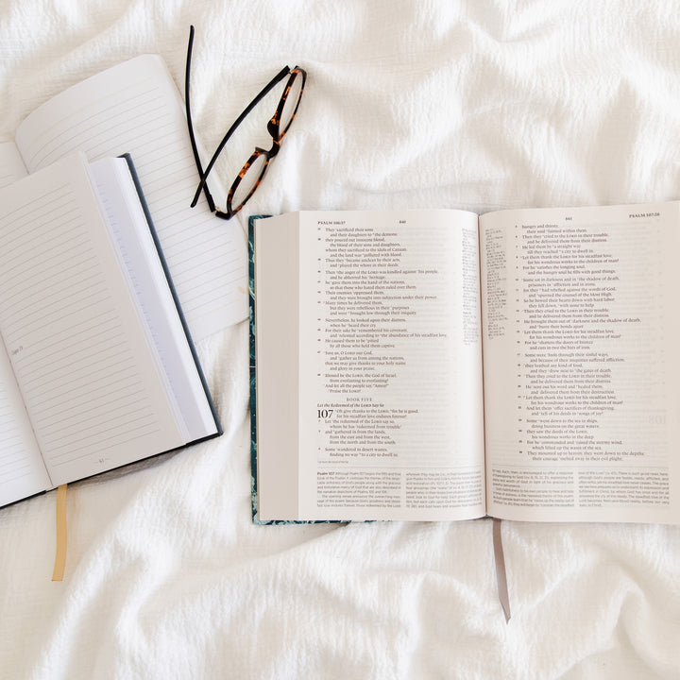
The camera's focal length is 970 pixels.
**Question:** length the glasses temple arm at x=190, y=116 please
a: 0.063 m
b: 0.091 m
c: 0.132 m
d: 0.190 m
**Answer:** c: 0.132 m

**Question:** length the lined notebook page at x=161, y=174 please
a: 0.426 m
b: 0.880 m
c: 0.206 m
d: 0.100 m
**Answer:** c: 0.206 m

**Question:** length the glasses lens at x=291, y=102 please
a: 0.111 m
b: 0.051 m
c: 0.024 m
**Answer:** b: 0.051 m

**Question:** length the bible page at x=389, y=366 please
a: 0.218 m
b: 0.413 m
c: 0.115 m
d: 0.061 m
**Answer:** a: 0.218 m

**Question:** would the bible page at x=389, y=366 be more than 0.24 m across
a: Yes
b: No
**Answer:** b: No

